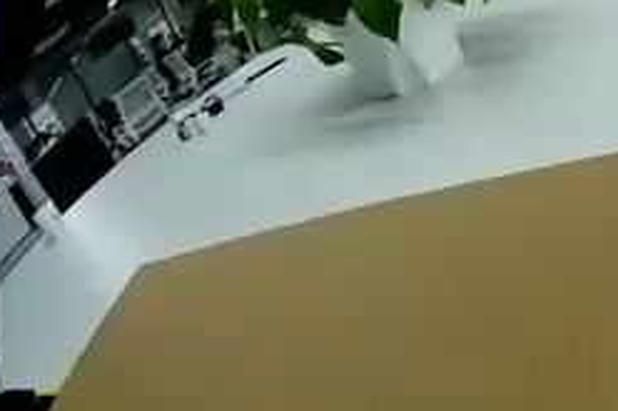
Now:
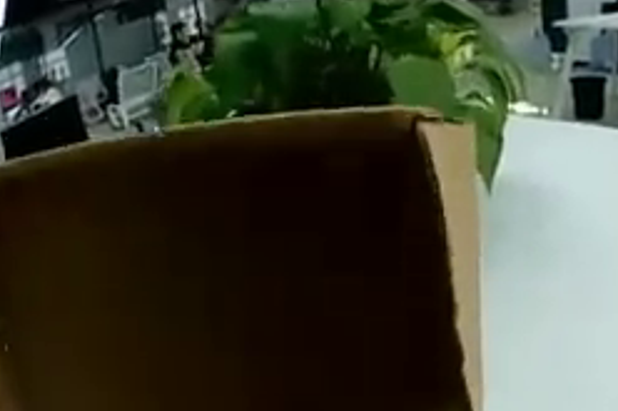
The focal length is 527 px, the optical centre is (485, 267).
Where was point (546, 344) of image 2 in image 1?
[608, 76]
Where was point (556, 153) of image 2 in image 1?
out of view
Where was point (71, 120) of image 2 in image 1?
[91, 142]
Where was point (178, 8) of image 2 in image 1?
[148, 26]
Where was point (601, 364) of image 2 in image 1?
out of view
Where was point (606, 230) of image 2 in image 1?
out of view
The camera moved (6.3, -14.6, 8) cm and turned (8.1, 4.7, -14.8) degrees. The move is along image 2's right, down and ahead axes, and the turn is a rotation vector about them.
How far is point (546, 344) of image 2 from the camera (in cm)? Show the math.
Match in image 1: (608, 76)
Lens distortion: too large to triangulate
Depth by eye ≈ 41.9 cm
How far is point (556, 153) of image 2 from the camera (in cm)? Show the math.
Match in image 1: out of view, so can't triangulate
Depth by eye ≈ 82.3 cm
